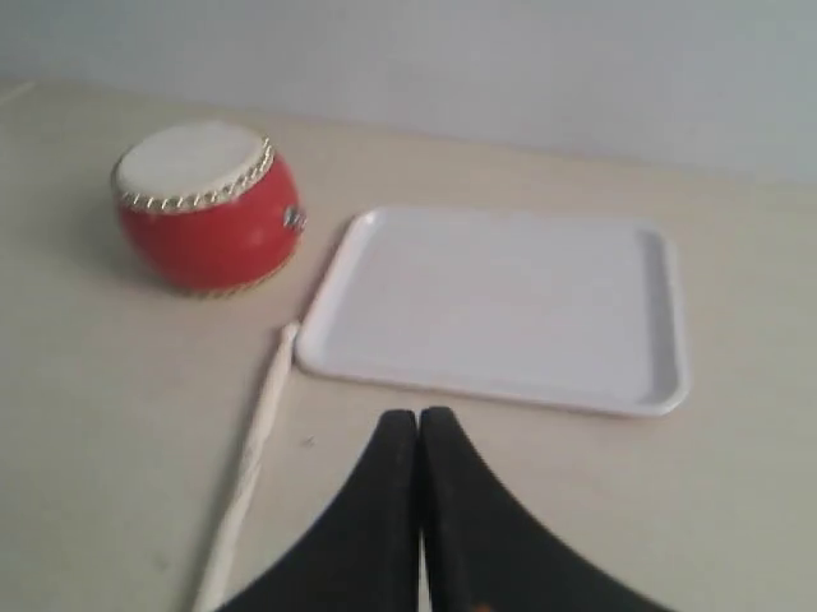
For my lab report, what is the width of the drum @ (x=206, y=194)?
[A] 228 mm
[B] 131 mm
B
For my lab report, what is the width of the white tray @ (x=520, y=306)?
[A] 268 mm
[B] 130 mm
A
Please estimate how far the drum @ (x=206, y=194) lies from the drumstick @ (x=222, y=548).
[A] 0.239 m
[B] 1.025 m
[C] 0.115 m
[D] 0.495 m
A
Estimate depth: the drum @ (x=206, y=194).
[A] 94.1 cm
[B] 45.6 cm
B
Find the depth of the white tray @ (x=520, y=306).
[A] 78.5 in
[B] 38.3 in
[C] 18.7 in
C
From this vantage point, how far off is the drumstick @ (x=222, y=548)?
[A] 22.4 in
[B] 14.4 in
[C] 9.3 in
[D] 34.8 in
B
